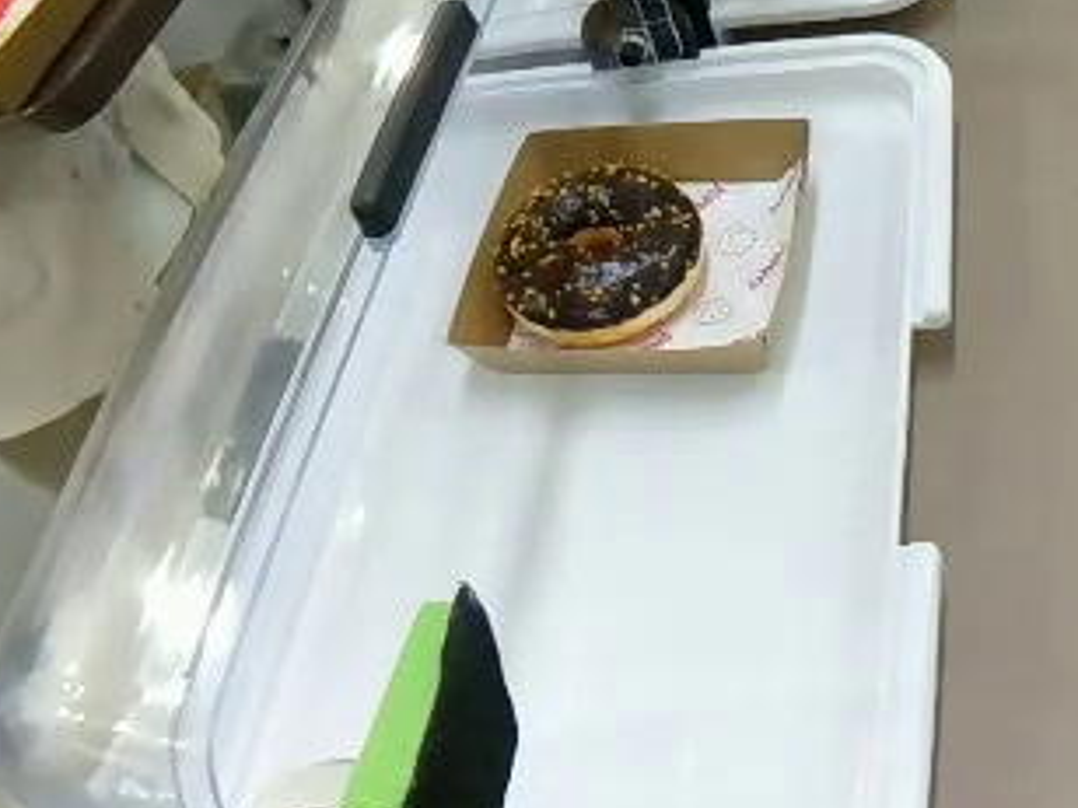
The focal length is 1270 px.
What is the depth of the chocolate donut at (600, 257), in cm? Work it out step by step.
True size: about 9.3 cm
Edges: (495, 255), (701, 255)
Size in the image = 701 - 495 = 206 px
Depth = focal length * true size / size in the image = 1270 * 9.3 / 206 = 57.3 cm
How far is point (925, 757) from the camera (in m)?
0.373
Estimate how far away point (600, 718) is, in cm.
42.5
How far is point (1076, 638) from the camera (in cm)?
41.2
